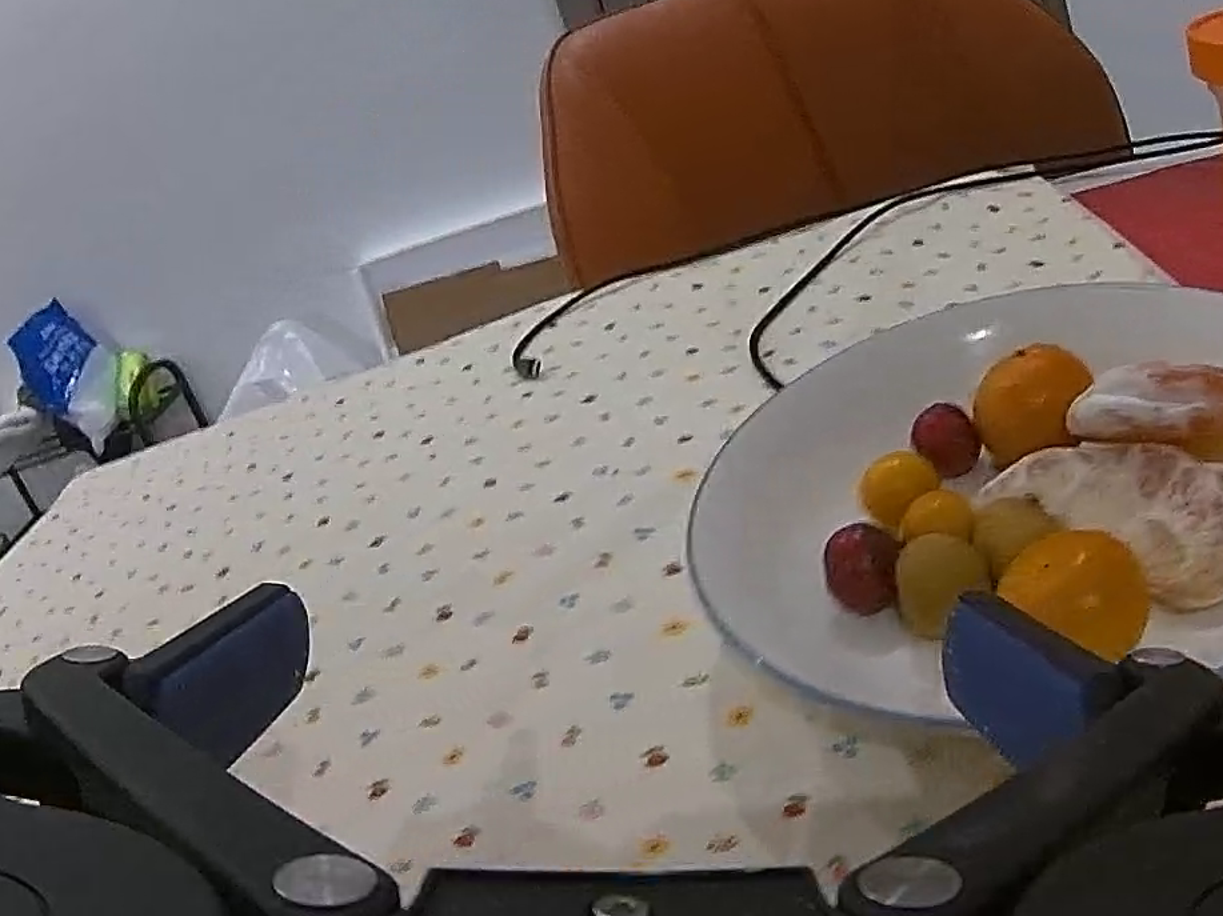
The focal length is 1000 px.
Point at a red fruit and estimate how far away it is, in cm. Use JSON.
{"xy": [862, 550], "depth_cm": 27.3}
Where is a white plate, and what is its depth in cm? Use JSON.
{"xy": [780, 484], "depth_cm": 32.1}
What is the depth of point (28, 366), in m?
1.753
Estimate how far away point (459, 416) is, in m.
0.533
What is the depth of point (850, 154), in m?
0.778
